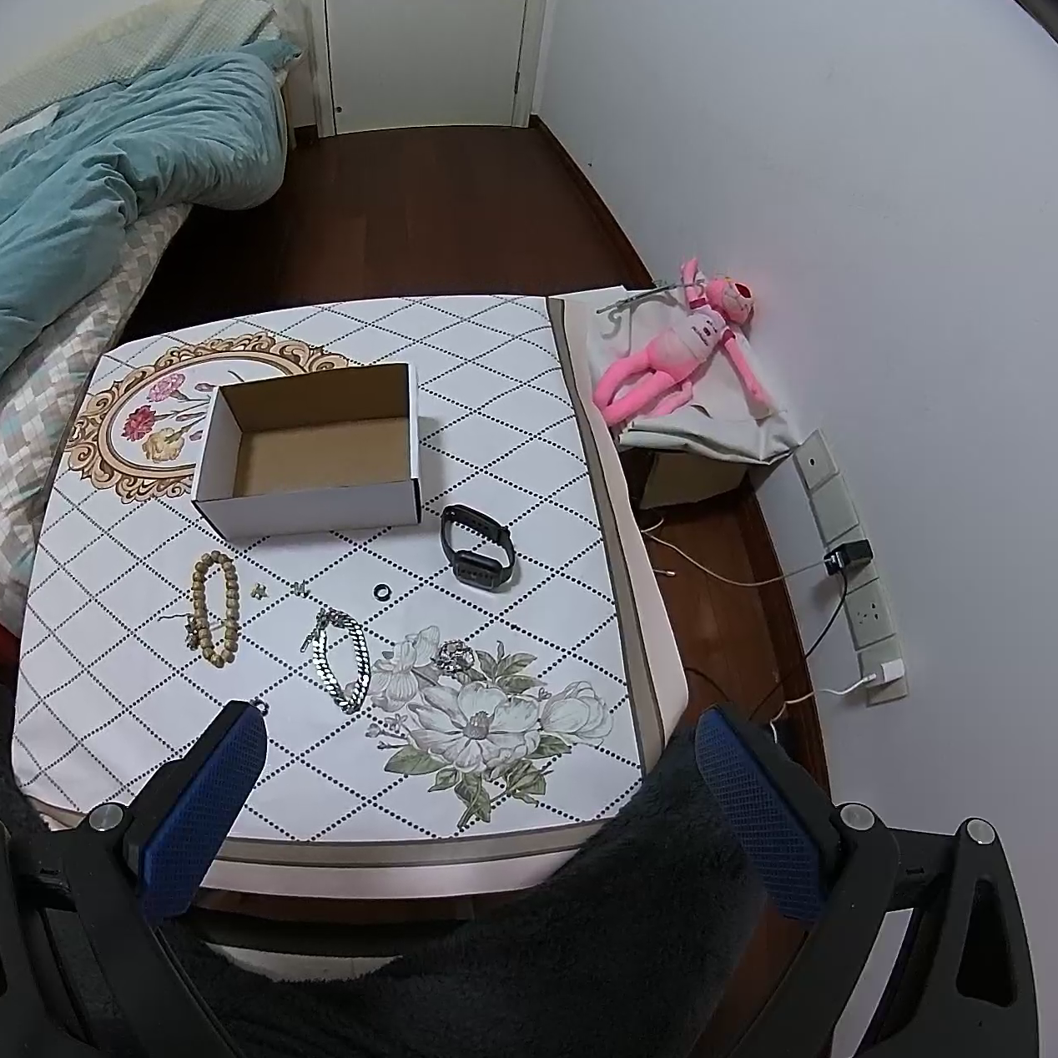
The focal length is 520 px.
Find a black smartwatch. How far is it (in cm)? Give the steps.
Pixel: (477, 569)
Endpoints: (440, 536), (515, 561)
Apparent size = √((515 − 440)² + (561 − 536)²) = 79 px
Physical size ≈ 6.4 cm
Depth = focal length × physical size ÷ apparent size = 520 × 6.4 ÷ 79 = 42.1 cm
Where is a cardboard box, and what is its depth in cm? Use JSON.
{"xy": [306, 452], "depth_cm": 44.4}
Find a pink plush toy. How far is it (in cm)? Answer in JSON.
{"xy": [667, 362], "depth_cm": 82.4}
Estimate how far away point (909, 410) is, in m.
0.476
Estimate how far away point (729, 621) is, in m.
0.862
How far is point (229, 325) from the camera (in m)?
0.512
